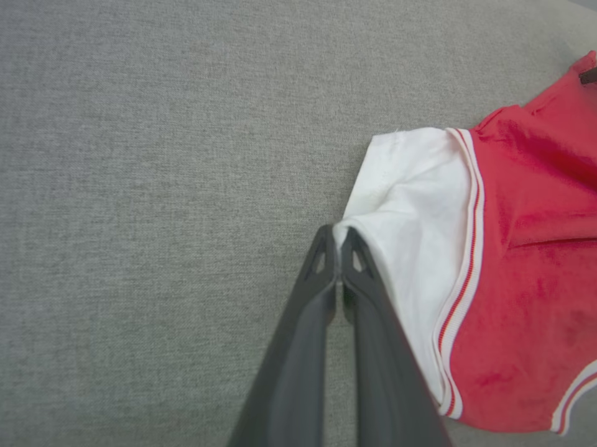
The camera sees the white sleeve at pixel (x=410, y=185) at a depth of 0.153 m.
The scene depth at the garment at pixel (x=559, y=248) is 0.184 m.
The 3D distance between the white sleeve at pixel (x=410, y=185) and the garment at pixel (x=559, y=248) comes to 0.126 m.
The distance from the camera to the point at (x=505, y=409) is 0.154 m.
From the lens, the point at (x=596, y=374) is about 0.174 m away.
Comparing how far the point at (x=127, y=269) and the point at (x=416, y=420) are from the camera, the farther is the point at (x=127, y=269).
